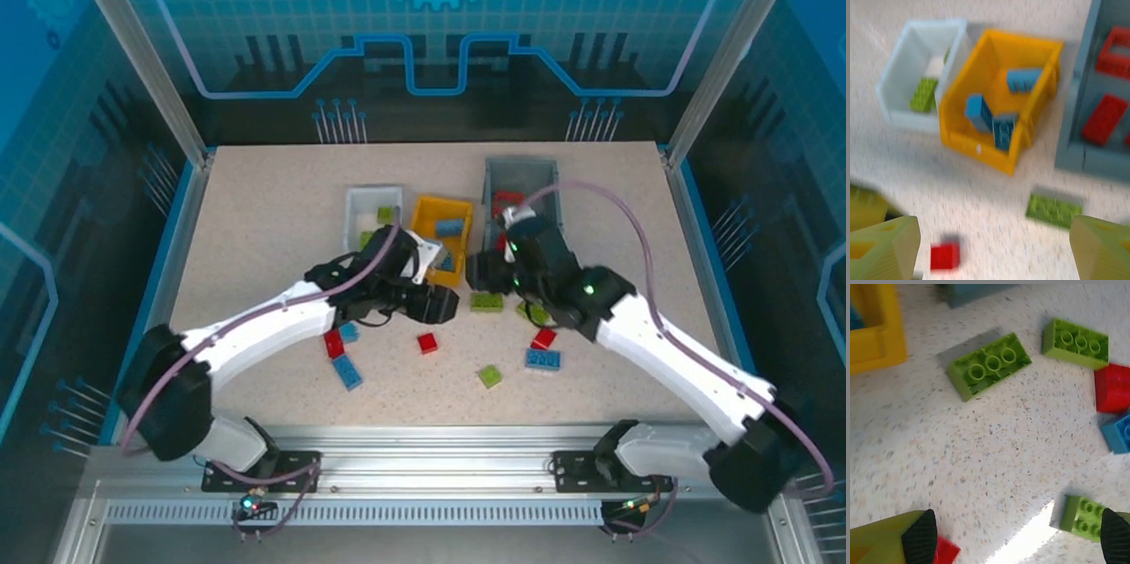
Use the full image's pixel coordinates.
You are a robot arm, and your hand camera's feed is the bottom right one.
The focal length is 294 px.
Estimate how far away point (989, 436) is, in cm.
24.7
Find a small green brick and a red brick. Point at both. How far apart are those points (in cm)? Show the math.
Small green brick: pixel (1085, 515), depth: about 24.9 cm
Red brick: pixel (1113, 387), depth: about 28.6 cm
Offset across the image: about 11.8 cm
Depth offset = 28.6 - 24.9 = 3.7 cm
Total distance = sqrt(offset across the image^2 + depth offset^2) = sqrt(11.8^2 + 3.7^2) = 12.4 cm
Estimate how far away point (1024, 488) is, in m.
0.251
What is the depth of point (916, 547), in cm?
7.7
